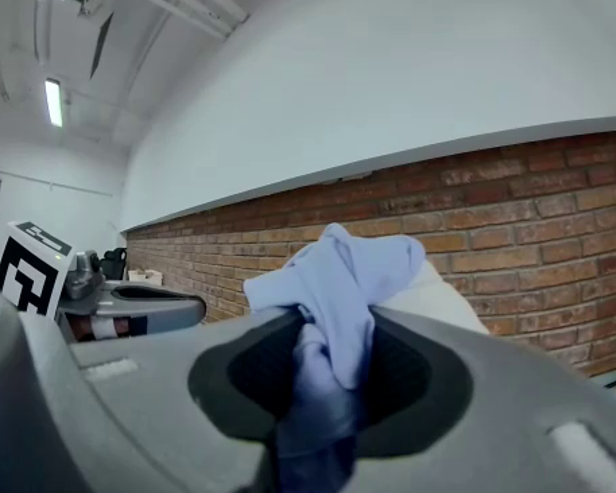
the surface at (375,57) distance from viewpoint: 40.9 centimetres
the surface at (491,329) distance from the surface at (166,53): 286.3 centimetres
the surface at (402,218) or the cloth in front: the cloth
